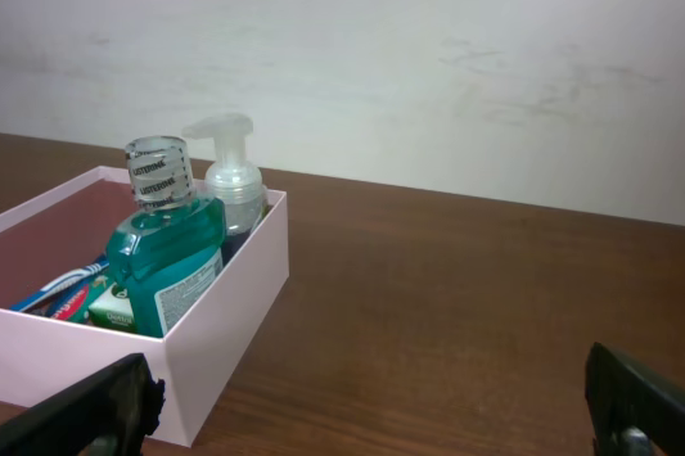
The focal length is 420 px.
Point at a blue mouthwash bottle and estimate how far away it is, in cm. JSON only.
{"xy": [163, 251], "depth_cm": 23.5}
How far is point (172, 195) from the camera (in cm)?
23.0
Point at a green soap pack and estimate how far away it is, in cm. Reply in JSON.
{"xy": [112, 312], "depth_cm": 32.5}
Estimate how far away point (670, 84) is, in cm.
49.9
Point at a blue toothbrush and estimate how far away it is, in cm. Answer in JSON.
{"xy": [77, 275], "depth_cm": 36.2}
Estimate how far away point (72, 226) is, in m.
0.37
